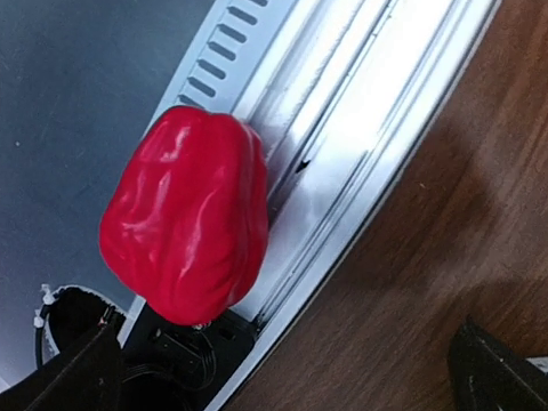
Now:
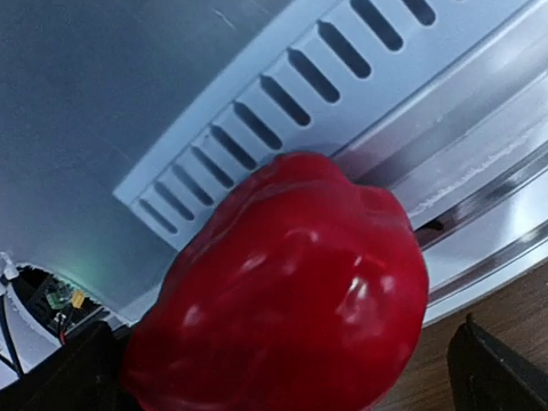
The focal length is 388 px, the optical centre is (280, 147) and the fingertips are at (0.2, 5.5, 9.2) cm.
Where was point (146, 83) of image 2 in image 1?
[134, 104]
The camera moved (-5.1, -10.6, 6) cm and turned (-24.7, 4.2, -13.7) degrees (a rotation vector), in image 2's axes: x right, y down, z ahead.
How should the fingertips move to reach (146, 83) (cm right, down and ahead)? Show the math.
Same point in image 1: (134, 104)
Lens distortion: small
Corrected for the turn = (134, 104) rotated by (24.7, -4.2, 13.7) degrees = (110, -138)
Disparity in y = -138 - 83 = -221 px
Pixels from centre = -138 - 147 = -285 px
Depth = (focal length · move down - pixels from centre · move ahead) / disparity = (388 · (-10.6) - (-285) · 6) / (-221) = (-4112.8 - (-1710)) / (-221) = -2402.8 / (-221) = 10.9 cm
Right of the camera ≈ -4.0 cm
Down from the camera ≈ -1.9 cm
From the fingertips = (right, down, depth) - fingertips = (-4.0, -1.9, 10.9) - (0.2, 5.5, 9.2) = (-4.2, -7.4, 1.7) cm
Between the fingers? no
